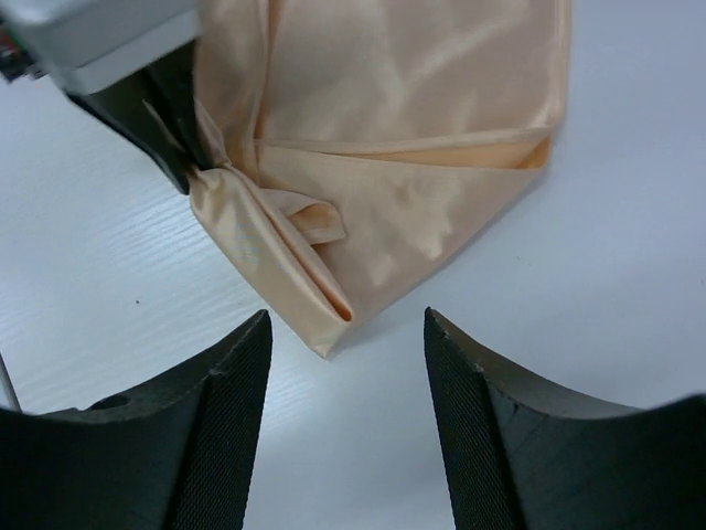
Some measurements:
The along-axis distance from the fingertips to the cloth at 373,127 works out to 157 millimetres.
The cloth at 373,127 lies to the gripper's right.
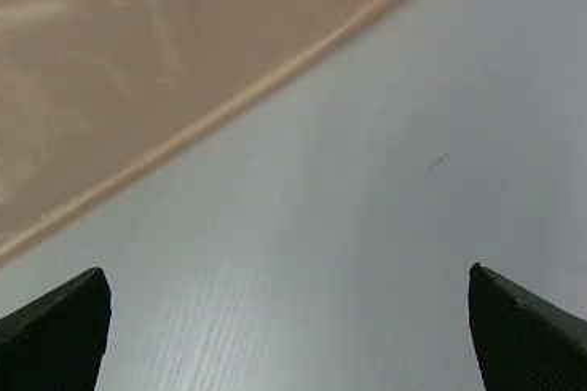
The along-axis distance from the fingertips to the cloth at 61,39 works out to 305 millimetres.
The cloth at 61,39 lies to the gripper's left.
